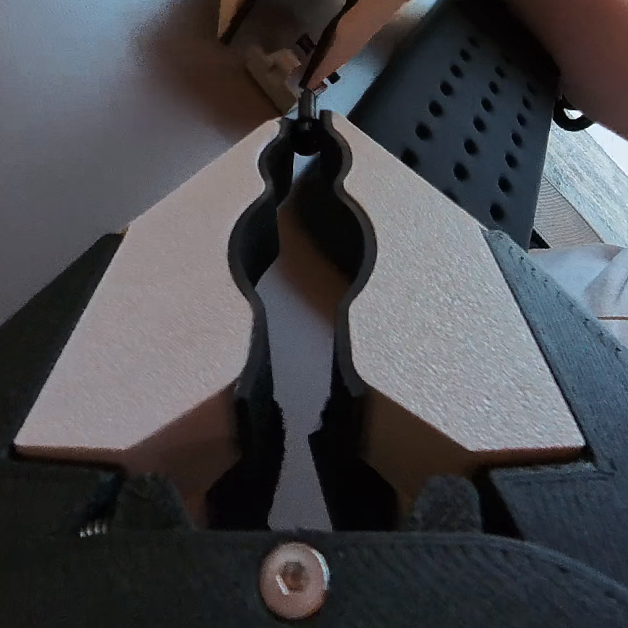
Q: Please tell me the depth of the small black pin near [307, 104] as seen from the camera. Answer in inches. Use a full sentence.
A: The distance from the camera to the small black pin near [307, 104] is 6 in.
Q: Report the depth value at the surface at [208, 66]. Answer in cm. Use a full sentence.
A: The estimated depth of the surface at [208, 66] from the camera is 20 cm.
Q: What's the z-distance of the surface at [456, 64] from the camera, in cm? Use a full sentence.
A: In camera coordinates, the surface at [456, 64] has a depth of 27 cm.
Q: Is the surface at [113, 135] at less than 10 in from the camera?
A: Yep.
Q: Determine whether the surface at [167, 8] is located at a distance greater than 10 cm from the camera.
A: Yep.
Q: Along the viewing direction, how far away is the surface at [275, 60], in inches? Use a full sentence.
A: Looking through the camera, the surface at [275, 60] is about 8 in away.
